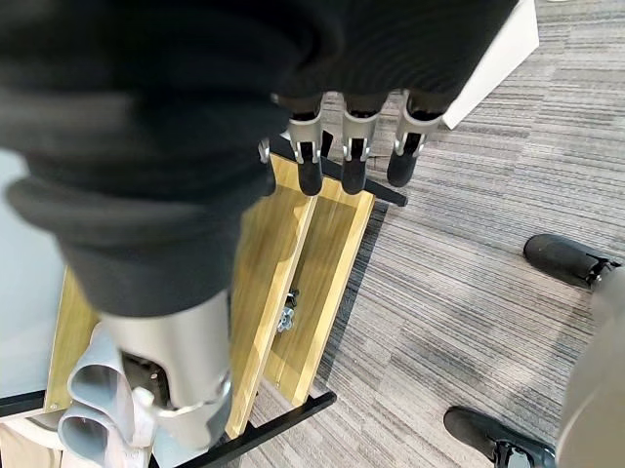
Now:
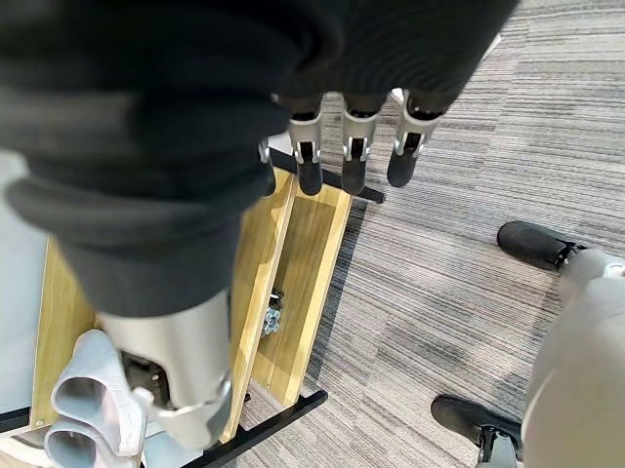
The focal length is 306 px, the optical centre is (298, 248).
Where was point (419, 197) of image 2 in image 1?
[443, 202]
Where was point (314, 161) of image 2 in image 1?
on the gripper
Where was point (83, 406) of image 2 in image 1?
[98, 393]
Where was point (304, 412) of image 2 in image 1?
[312, 413]
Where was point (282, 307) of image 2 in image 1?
[296, 306]
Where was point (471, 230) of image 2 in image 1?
[496, 239]
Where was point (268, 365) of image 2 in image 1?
[278, 363]
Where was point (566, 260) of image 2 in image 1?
[599, 277]
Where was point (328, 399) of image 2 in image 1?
[337, 401]
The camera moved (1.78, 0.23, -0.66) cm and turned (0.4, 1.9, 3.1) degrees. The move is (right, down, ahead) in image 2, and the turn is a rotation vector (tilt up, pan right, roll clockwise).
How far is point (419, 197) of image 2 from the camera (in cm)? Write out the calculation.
Same point in image 1: (443, 202)
Lens distortion: small
Without the rotation = (443, 202) rotated by (-0.4, -1.9, -3.1) degrees = (428, 197)
Shift in x = 428 − 419 = 9 px, too small to triangulate
Estimated depth ≈ 67.8 cm
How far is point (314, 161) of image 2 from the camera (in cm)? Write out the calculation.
Same point in image 1: it moves with the camera, so can't triangulate
Estimated depth ≈ 15.6 cm
